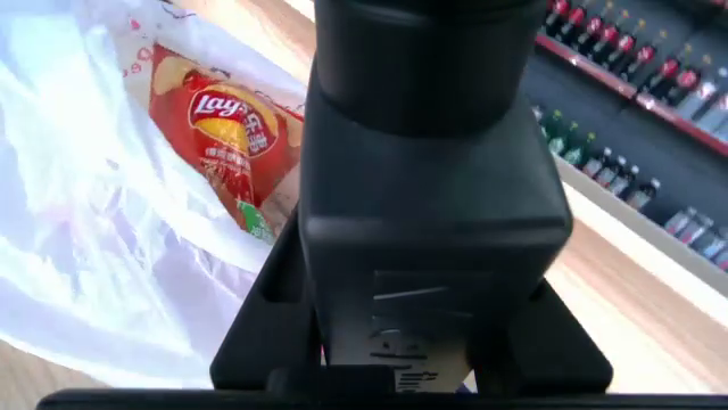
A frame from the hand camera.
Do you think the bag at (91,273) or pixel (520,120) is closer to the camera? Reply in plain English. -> I'd say pixel (520,120).
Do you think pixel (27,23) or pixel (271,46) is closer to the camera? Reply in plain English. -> I'd say pixel (27,23).
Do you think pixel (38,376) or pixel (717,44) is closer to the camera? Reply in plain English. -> I'd say pixel (38,376).
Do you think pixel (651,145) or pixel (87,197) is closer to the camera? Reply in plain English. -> I'd say pixel (87,197).
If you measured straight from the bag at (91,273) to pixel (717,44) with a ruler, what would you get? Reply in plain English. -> Roughly 206.3 cm.
